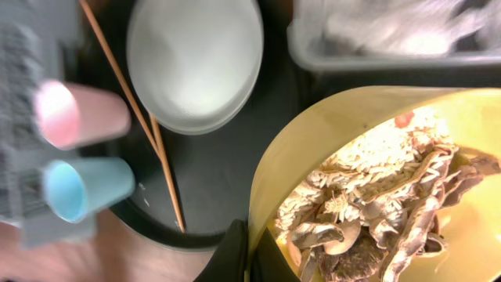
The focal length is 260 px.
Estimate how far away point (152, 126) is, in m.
0.349
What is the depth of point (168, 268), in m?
0.371
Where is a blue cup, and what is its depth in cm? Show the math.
Location: (88, 183)
Edge pixels: (87, 158), (90, 214)
Span in the image = √((90 - 87)² + (214 - 158)²) = 56 px
Real span ≈ 7.1 cm
Depth = focal length × real span / span in the image = 260 × 7.1 / 56 = 33.0 cm
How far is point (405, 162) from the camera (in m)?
0.123
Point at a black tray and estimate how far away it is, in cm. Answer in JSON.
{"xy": [214, 157], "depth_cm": 31.7}
